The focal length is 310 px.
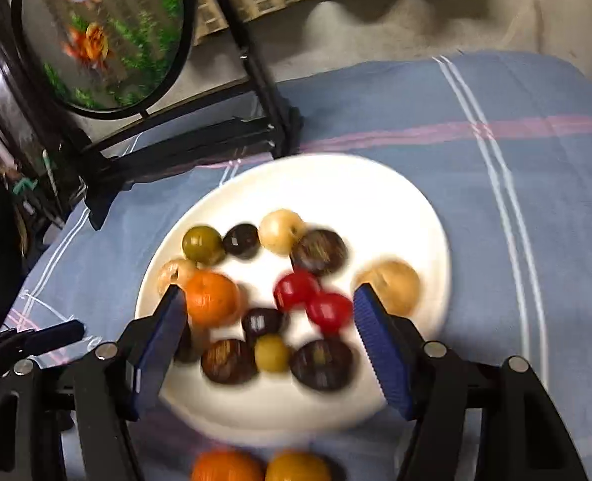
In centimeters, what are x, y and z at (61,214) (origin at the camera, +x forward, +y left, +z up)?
(137.3, 132.1, 11.7)

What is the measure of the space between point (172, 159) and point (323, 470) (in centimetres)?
41.1

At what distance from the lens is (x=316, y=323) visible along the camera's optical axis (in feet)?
0.648

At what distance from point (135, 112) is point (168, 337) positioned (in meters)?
0.362

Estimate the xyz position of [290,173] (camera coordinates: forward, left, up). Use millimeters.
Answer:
(303, 5, 67)

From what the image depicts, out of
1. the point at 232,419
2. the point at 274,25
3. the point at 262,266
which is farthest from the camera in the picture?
the point at 274,25

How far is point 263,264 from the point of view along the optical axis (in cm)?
27.0

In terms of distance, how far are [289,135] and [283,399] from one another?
283mm

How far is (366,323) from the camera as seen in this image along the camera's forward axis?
0.108 m

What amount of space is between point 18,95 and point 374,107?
1560mm

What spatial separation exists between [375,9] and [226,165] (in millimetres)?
710

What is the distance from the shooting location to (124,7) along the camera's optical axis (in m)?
0.228

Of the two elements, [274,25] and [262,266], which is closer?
[262,266]

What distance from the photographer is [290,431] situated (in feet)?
0.493

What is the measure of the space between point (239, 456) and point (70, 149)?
49.3 centimetres

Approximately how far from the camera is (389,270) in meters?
0.187

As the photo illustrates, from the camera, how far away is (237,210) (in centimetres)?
31.2

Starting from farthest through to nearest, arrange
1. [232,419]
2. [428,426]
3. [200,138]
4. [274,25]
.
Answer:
[274,25], [200,138], [232,419], [428,426]

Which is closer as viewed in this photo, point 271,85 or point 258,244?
point 258,244

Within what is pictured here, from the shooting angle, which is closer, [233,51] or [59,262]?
[59,262]

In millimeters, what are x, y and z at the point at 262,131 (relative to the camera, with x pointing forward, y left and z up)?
(355, 40, 132)

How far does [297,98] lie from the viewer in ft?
1.451

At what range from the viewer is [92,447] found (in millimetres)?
42
